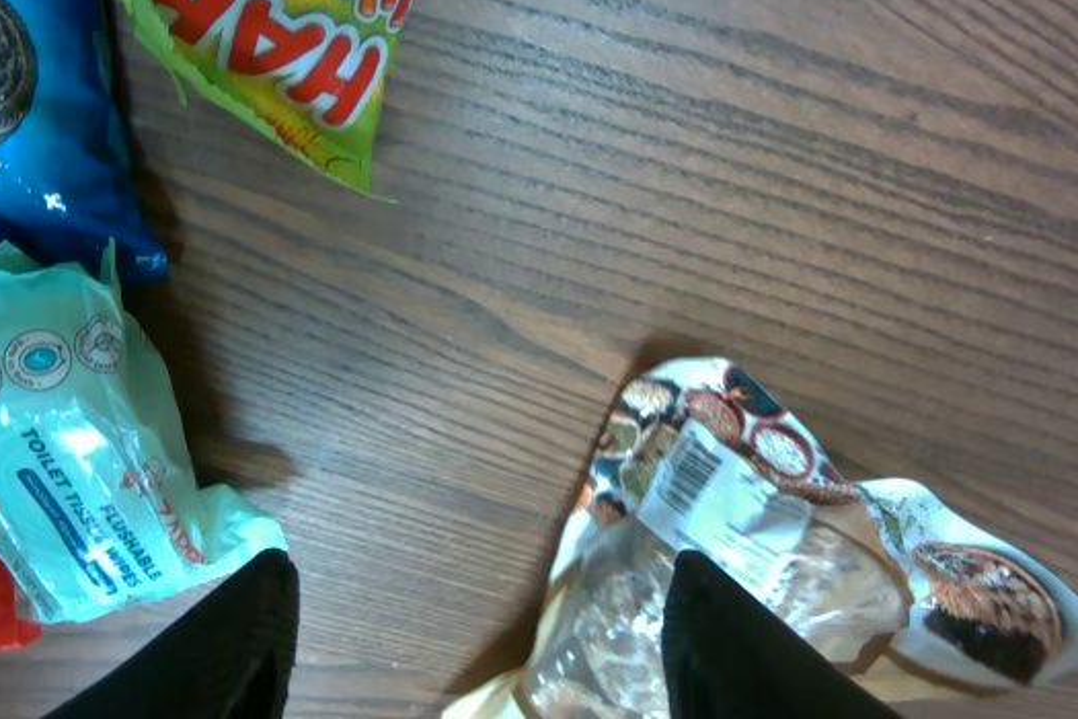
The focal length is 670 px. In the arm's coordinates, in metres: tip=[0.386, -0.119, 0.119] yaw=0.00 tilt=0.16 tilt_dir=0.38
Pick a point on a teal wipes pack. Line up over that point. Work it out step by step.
Teal wipes pack: at (15, 366)
Going straight down, the gripper lands at: (412, 302)
Offset right in the image ~ -0.095 m
Offset up in the image ~ 0.003 m
Image right, in the arm's axes = (cos(yaw), sin(yaw)) = (cos(0.00), sin(0.00)) = (1.000, 0.000)
Image up, in the arm's axes = (-sin(yaw), cos(yaw)) = (0.000, 1.000)
Move = offset right * image right + offset up * image up = -0.095 * (1.000, 0.000) + 0.003 * (0.000, 1.000) = (-0.095, 0.003) m
New position = tip + move = (0.386, -0.119) + (-0.095, 0.003) = (0.291, -0.116) m
Distance to move = sqrt((-0.095)**2 + 0.003**2) = 0.095 m
Already lined up (within 0.02 m)? 0.095 >= 0.02, so no
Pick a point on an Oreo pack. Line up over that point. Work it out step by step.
Oreo pack: at (3, 124)
Going straight down, the gripper lands at: (412, 302)
Offset right in the image ~ -0.090 m
Offset up in the image ~ 0.056 m
Image right, in the arm's axes = (cos(yaw), sin(yaw)) = (cos(0.00), sin(0.00)) = (1.000, 0.000)
Image up, in the arm's axes = (-sin(yaw), cos(yaw)) = (0.000, 1.000)
Move = offset right * image right + offset up * image up = -0.090 * (1.000, 0.000) + 0.056 * (0.000, 1.000) = (-0.090, 0.056) m
New position = tip + move = (0.386, -0.119) + (-0.090, 0.056) = (0.296, -0.063) m
Distance to move = sqrt((-0.090)**2 + 0.056**2) = 0.106 m
Already lined up (within 0.02 m)? 0.106 >= 0.02, so no
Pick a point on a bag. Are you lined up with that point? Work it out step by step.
Bag: at (678, 483)
Going straight down, the gripper lands at: (412, 302)
Offset right in the image ~ 0.089 m
Offset up in the image ~ -0.063 m
Image right, in the arm's axes = (cos(yaw), sin(yaw)) = (cos(0.00), sin(0.00)) = (1.000, 0.000)
Image up, in the arm's axes = (-sin(yaw), cos(yaw)) = (0.000, 1.000)
Move = offset right * image right + offset up * image up = 0.089 * (1.000, 0.000) + (-0.063) * (0.000, 1.000) = (0.089, -0.063) m
New position = tip + move = (0.386, -0.119) + (0.089, -0.063) = (0.475, -0.182) m
Distance to move = sqrt(0.089**2 + (-0.063)**2) = 0.109 m
Lined up (within 0.02 m)? 0.109 >= 0.02, so no
